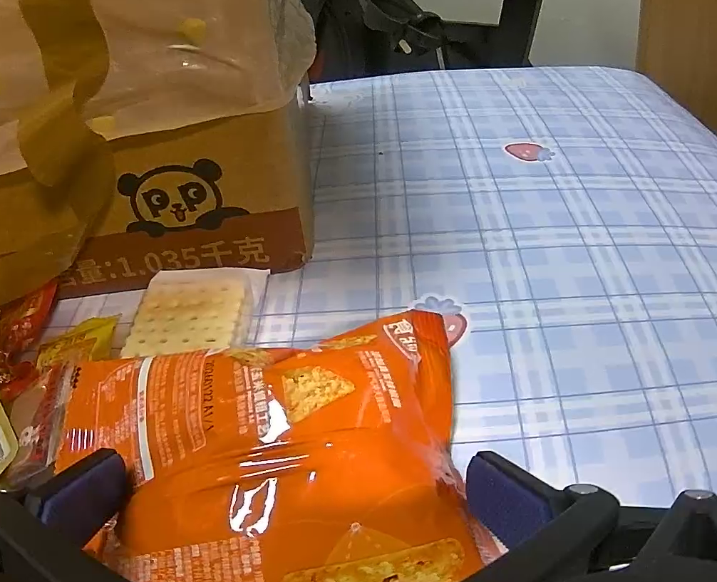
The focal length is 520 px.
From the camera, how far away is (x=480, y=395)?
18.6 centimetres

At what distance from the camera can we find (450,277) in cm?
23.3

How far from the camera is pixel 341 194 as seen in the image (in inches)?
11.48

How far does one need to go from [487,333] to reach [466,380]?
2.5cm

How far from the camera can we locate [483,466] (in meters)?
0.117

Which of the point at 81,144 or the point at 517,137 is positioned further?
the point at 517,137

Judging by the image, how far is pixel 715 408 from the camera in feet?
0.546

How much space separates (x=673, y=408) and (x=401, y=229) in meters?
0.151

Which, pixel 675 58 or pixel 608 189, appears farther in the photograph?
pixel 675 58

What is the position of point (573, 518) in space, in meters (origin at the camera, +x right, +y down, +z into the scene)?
(0.037, 0.037, 0.078)

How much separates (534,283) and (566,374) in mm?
50

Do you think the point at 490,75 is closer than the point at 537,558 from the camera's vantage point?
No

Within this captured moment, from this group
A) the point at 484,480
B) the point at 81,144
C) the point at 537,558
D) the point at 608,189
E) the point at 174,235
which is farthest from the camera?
the point at 608,189

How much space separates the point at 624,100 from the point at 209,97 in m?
0.337

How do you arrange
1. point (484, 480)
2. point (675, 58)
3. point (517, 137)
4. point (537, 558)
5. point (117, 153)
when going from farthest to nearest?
point (675, 58) > point (517, 137) > point (117, 153) > point (484, 480) > point (537, 558)

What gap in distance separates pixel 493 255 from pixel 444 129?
13.6 centimetres

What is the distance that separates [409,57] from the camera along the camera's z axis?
31.59 inches

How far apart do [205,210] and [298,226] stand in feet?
0.134

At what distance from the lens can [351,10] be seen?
100.5 cm

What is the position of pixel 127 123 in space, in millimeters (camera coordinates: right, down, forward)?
(-87, -66, 184)

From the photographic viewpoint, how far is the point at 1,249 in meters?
0.214

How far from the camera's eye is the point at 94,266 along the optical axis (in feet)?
0.771

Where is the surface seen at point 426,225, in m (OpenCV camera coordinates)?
(0.034, -0.033, 0.263)
